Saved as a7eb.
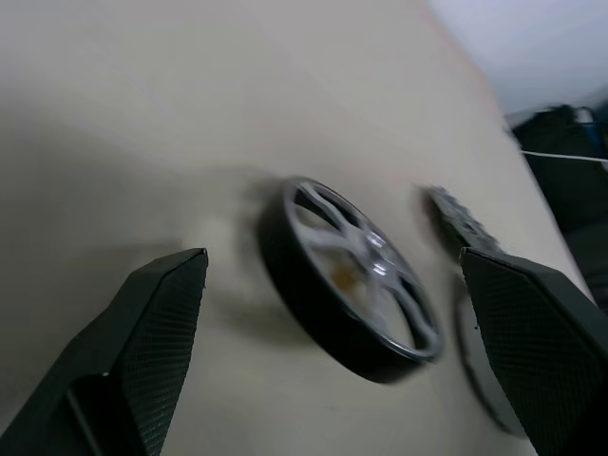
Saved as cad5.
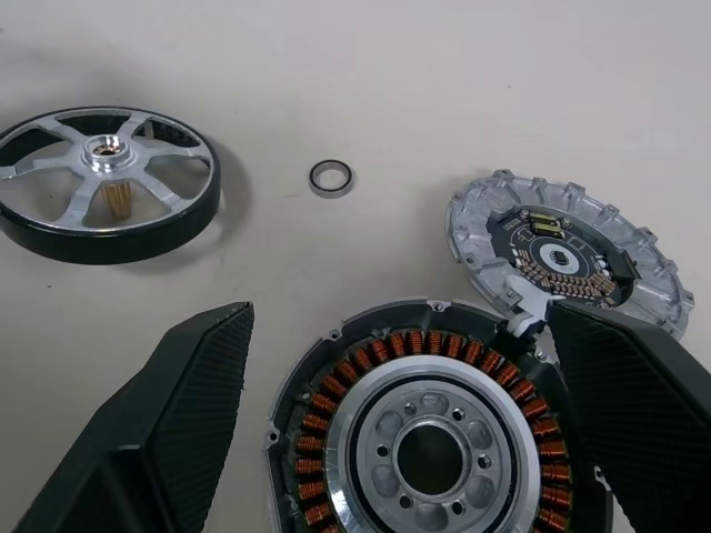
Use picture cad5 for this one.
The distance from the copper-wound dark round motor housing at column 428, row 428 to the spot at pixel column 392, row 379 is 0.7 inches.
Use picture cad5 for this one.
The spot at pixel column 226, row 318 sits 3.3 inches from the camera.
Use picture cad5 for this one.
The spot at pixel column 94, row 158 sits 6.3 inches from the camera.
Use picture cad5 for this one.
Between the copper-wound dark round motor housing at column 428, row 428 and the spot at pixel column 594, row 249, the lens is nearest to the copper-wound dark round motor housing at column 428, row 428.
